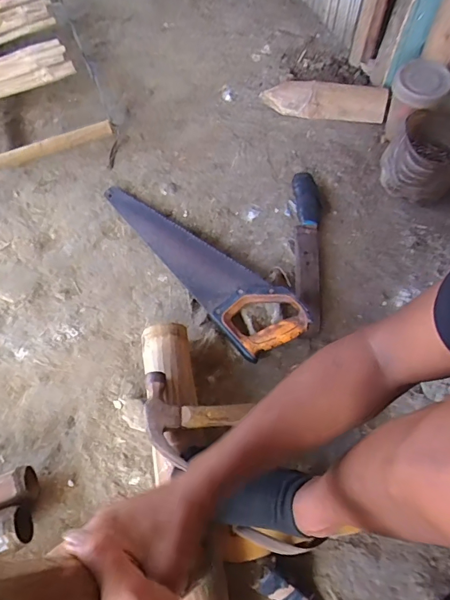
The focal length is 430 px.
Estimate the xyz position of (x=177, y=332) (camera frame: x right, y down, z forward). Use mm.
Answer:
(-77, 53, 686)

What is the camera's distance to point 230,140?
100.7cm

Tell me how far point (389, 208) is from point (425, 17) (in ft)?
1.343

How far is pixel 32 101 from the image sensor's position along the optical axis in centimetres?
112.5

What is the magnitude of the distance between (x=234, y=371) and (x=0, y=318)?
1.519 ft

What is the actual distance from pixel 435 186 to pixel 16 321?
85.3cm

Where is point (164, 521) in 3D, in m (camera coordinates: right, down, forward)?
(-0.048, 0.175, 0.338)

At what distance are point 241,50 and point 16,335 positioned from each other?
94.1cm

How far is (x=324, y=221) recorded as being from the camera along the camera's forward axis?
2.902ft

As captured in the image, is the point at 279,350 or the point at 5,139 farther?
the point at 5,139

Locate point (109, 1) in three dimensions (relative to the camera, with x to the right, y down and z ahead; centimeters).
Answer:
(-35.1, -90.8, 129.8)

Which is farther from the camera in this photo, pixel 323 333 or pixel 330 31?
pixel 330 31

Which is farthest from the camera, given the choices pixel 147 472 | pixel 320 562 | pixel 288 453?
pixel 147 472

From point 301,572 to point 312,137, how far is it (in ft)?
2.808

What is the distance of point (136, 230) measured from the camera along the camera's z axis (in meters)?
0.875

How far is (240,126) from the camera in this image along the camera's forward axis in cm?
101.8

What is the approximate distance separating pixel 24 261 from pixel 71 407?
1.089ft

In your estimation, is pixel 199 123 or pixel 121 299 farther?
pixel 199 123

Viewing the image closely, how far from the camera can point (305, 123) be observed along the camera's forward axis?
100.3 cm

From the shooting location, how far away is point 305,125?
1.002 meters

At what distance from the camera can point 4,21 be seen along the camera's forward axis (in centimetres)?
111.7

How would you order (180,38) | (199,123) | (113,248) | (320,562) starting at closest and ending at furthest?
(320,562) → (113,248) → (199,123) → (180,38)

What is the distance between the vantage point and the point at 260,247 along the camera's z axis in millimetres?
858
